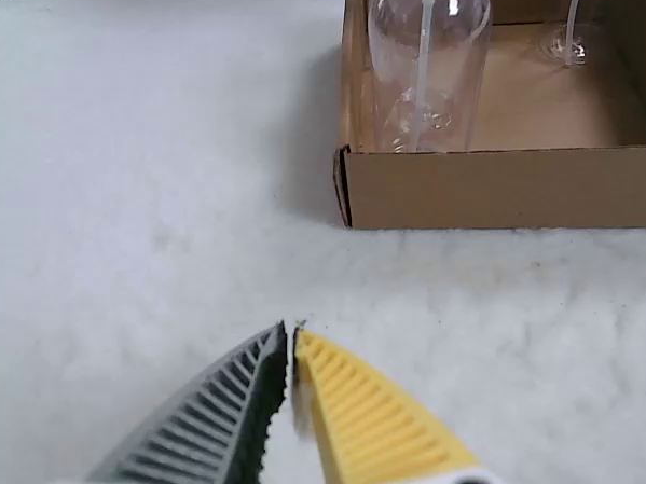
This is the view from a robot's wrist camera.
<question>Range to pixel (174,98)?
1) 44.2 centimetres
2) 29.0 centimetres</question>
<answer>2)</answer>
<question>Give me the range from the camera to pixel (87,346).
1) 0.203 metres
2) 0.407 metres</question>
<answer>1)</answer>
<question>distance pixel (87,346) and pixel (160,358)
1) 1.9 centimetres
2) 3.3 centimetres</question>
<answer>2)</answer>
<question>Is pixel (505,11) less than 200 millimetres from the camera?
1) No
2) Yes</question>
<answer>1)</answer>
